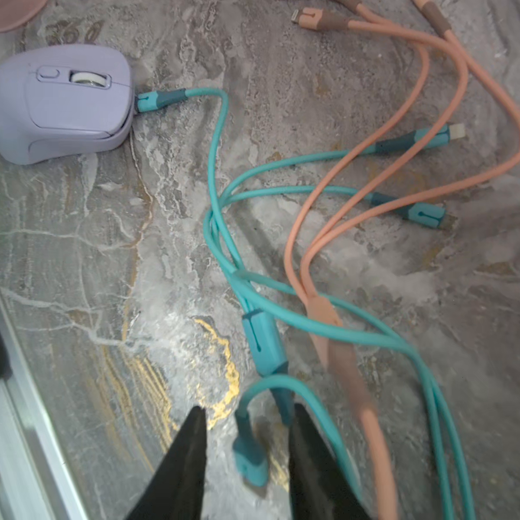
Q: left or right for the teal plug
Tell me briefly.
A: The teal plug? left.
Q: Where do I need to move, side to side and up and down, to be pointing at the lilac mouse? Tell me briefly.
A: It needs 11.4 cm to the left and 8.6 cm up.
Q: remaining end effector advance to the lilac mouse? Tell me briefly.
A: Approx. 12.5 cm.
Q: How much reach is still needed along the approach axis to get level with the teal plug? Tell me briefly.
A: Roughly 13.5 cm.
